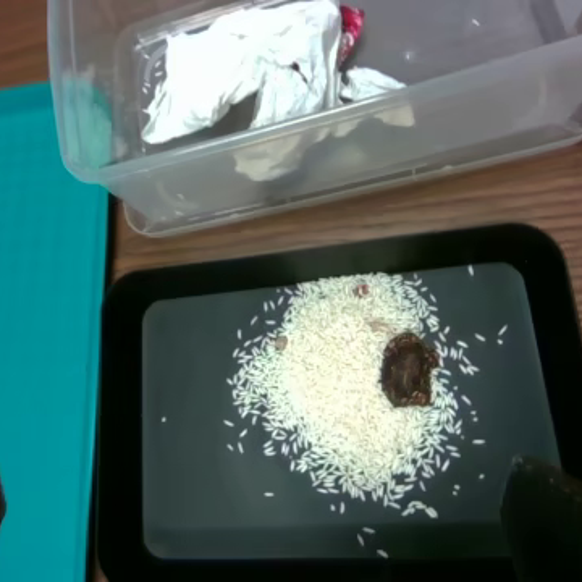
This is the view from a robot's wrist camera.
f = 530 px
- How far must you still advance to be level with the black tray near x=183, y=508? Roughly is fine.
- Still 17cm.
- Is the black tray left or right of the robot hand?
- It's left for the black tray.
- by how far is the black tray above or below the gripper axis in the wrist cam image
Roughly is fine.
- Jog 19cm down.
